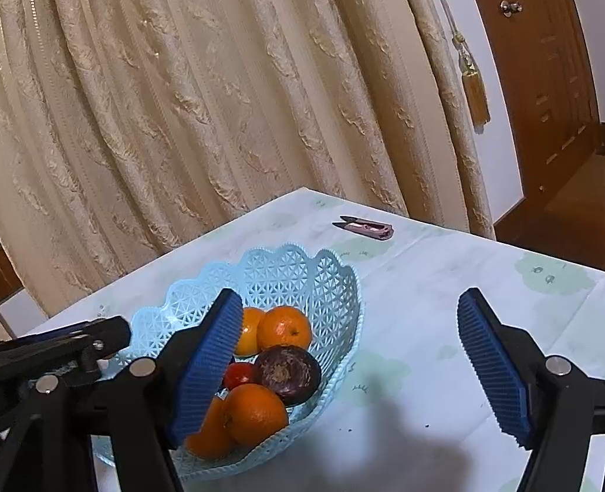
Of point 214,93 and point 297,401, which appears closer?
point 297,401

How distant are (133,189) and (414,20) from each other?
76.1 centimetres

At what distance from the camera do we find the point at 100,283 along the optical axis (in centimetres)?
69.2

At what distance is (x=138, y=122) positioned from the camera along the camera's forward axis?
694 millimetres

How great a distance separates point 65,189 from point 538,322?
28.12 inches

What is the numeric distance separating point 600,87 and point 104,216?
239.7 cm

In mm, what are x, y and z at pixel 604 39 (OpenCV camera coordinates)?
(1642, -1098, 1205)

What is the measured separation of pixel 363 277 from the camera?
0.312 metres

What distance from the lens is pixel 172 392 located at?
3.03 inches

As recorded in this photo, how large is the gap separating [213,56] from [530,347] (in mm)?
812

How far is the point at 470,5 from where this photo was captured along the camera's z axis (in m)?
0.973

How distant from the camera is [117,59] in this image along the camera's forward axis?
2.071ft

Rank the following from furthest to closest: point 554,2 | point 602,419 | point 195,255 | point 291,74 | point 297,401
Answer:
point 554,2 > point 291,74 > point 195,255 > point 297,401 > point 602,419

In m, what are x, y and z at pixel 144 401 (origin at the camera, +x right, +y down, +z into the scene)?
(-0.036, 0.035, 0.070)

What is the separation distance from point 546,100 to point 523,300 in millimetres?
1583

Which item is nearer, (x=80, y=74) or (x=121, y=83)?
(x=80, y=74)

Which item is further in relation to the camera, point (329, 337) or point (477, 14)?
point (477, 14)

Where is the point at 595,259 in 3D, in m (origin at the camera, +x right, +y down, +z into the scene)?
(1.085, 0.087, 1.026)

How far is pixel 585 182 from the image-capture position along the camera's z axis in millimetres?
1424

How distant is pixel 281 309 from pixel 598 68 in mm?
2251

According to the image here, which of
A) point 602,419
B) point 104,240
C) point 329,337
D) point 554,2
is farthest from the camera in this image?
point 554,2

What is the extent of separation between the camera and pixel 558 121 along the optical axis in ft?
4.376

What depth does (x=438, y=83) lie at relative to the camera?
0.806 m
